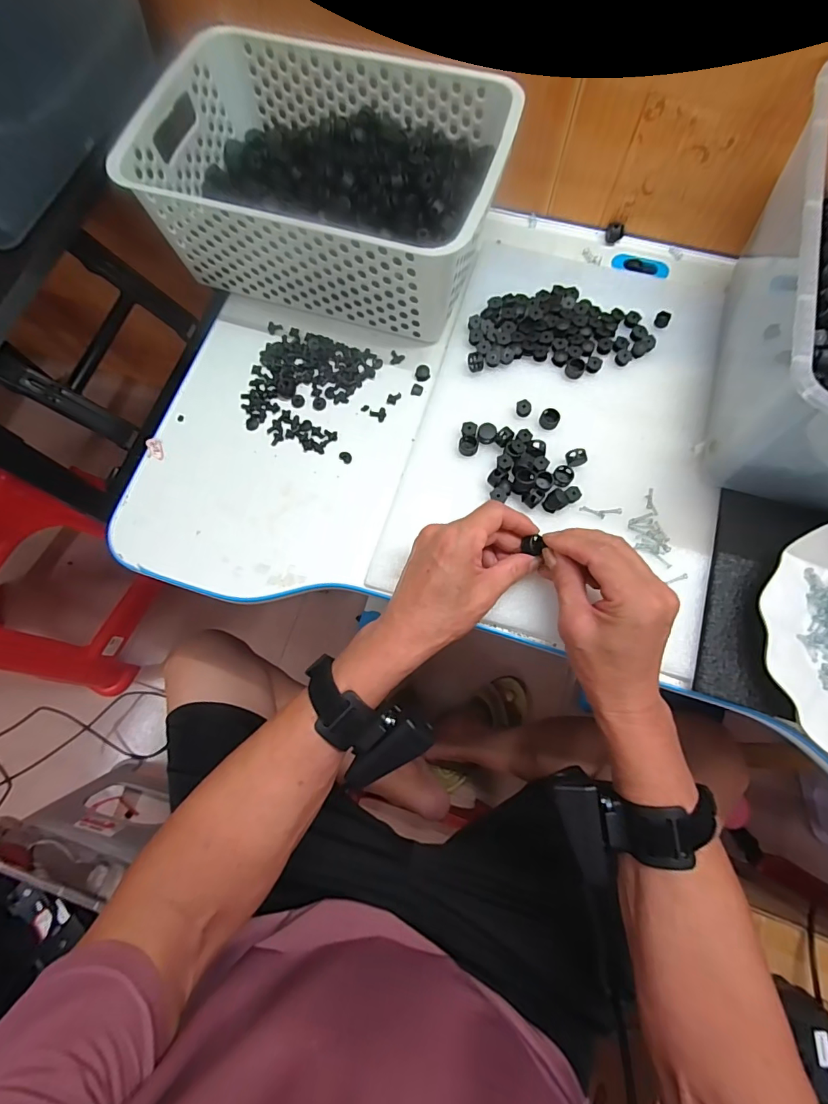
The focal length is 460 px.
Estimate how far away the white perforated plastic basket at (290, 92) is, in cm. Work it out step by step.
Endpoints: (111, 149), (480, 244)
Real size ≈ 35.6 cm
Size in the image = √((480 - 111)² + (244 - 149)²) = 381 px
Depth = focal length · real size / size in the image = 460 · 35.6 / 381 = 43.0 cm
